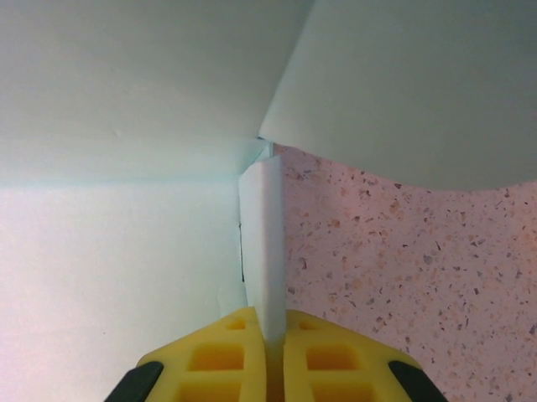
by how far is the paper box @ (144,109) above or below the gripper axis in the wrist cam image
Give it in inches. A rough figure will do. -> Up: 2 in
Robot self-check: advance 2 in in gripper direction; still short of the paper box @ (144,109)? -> Nope
